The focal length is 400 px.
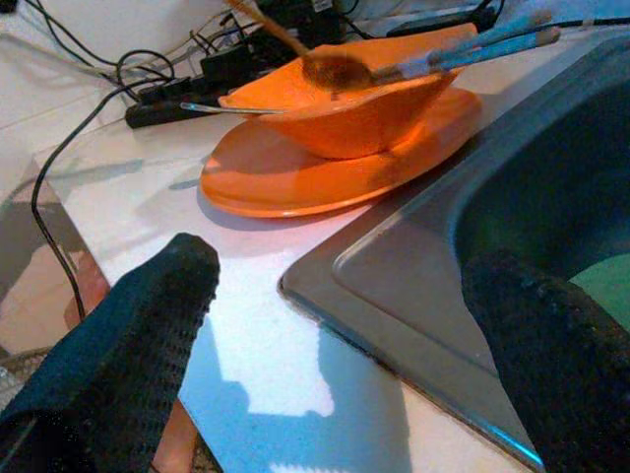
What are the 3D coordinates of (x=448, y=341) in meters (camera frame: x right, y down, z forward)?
(0.052, 0.042, 0.153)

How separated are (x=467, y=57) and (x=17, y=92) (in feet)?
2.313

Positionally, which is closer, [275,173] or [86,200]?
[275,173]

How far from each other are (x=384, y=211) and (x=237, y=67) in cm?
38.7

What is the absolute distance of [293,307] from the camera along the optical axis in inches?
7.64

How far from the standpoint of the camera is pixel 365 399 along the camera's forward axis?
0.476ft

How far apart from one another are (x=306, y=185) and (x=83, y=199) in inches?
11.17

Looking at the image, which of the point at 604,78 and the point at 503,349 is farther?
the point at 604,78

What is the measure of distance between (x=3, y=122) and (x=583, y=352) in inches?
31.89

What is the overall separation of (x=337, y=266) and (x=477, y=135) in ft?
0.531

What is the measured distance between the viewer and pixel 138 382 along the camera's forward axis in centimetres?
6.4

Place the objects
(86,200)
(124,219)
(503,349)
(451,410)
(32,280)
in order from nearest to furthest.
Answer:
1. (503,349)
2. (451,410)
3. (124,219)
4. (86,200)
5. (32,280)

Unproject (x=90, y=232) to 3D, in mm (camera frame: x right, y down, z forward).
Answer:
(-198, 0, 349)

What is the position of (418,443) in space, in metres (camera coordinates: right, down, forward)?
(0.034, 0.068, 0.127)

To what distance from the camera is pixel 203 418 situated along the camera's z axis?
16.1 cm

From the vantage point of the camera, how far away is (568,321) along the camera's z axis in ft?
0.216

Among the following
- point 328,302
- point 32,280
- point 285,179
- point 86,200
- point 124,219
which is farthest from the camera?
point 32,280

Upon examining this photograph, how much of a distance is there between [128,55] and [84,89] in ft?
0.310

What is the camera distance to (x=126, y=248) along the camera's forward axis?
11.80 inches

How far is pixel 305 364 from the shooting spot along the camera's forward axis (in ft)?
0.545

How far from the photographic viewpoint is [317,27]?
2.101ft

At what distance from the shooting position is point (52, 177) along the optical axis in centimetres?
54.0
